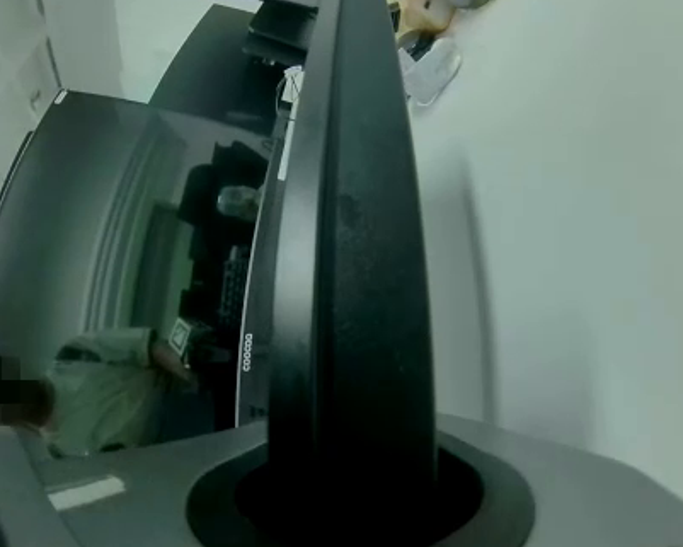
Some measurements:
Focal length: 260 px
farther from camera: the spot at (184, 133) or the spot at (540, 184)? The spot at (184, 133).
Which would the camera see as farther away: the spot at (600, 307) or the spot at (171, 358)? The spot at (171, 358).
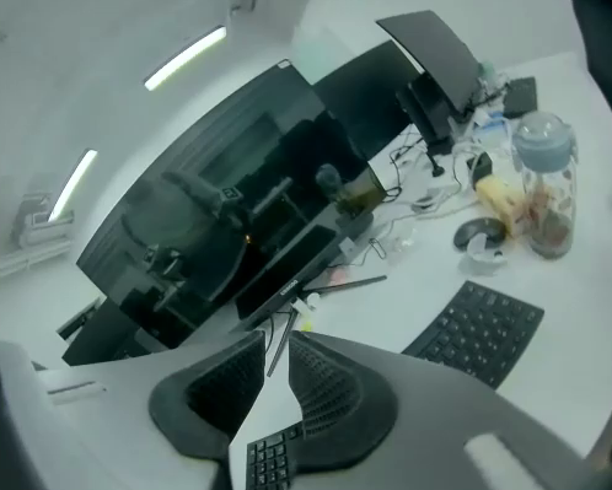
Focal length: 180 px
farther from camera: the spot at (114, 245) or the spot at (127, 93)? The spot at (127, 93).
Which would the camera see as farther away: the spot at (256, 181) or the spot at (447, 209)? The spot at (447, 209).
